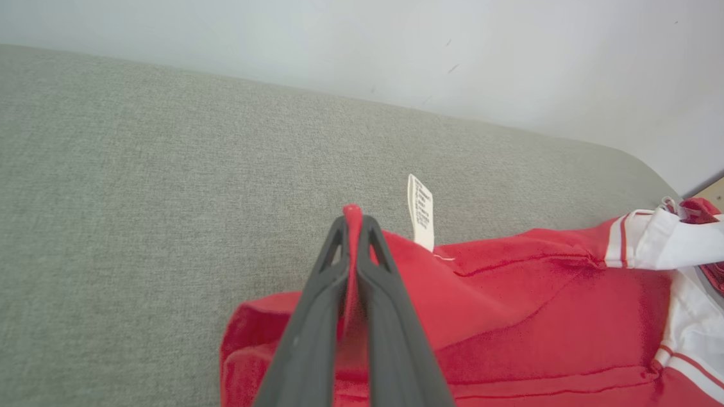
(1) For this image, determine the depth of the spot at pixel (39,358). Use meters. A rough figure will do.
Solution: 0.11 meters or so.
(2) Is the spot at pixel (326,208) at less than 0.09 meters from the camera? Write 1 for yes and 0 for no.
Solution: 0
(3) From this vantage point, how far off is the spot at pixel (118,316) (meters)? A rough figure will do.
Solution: That's 0.13 meters.
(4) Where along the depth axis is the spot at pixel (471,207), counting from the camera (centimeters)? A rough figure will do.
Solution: The depth is 26 centimeters.
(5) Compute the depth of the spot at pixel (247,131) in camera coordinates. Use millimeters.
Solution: Looks like 226 millimeters.
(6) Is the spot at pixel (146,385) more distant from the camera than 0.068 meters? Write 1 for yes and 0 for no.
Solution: 1
